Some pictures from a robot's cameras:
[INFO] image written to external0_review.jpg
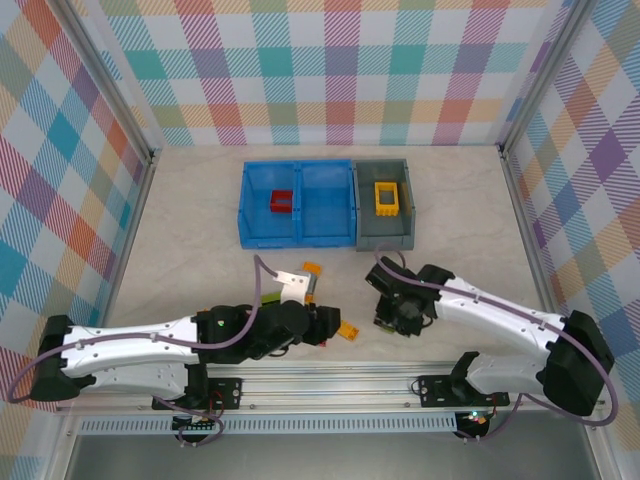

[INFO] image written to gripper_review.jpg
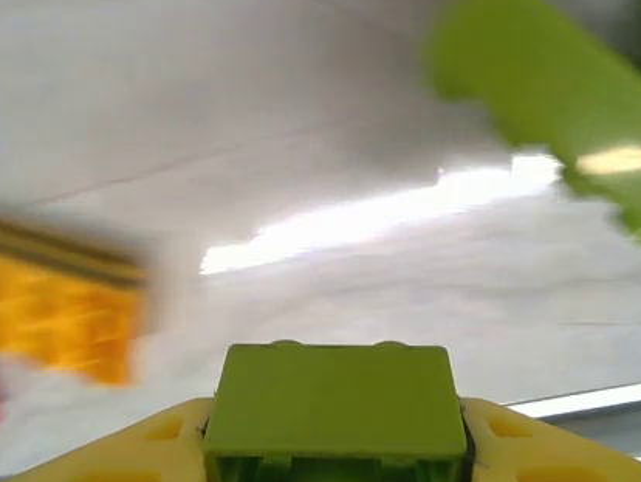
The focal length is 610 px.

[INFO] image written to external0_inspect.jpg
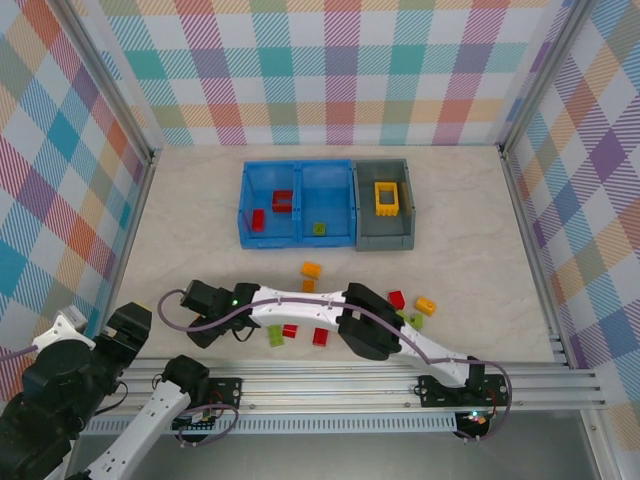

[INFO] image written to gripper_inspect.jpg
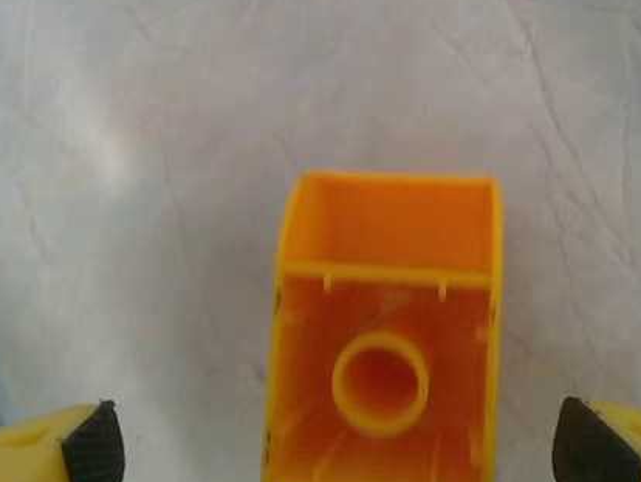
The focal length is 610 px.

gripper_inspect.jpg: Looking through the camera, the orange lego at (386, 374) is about 91 millimetres away.
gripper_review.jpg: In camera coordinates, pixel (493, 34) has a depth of 99 millimetres.
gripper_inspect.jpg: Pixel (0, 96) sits 146 millimetres from the camera.
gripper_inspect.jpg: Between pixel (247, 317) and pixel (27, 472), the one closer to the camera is pixel (27, 472).
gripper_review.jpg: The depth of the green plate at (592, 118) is 102 millimetres.
